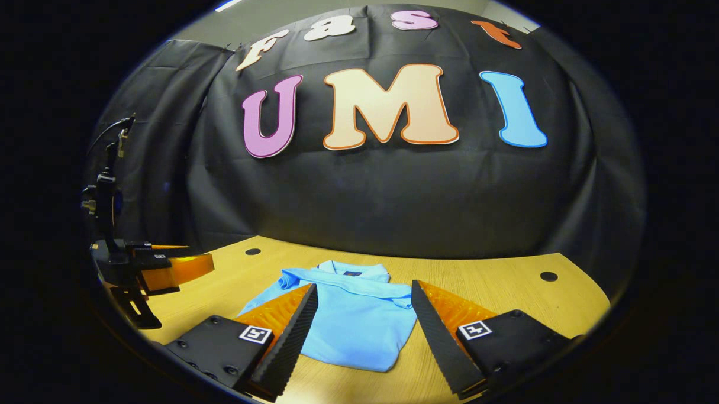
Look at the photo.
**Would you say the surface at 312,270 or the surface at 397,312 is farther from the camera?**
surface at 312,270

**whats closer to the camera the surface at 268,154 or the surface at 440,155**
surface at 440,155

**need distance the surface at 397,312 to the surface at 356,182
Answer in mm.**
364

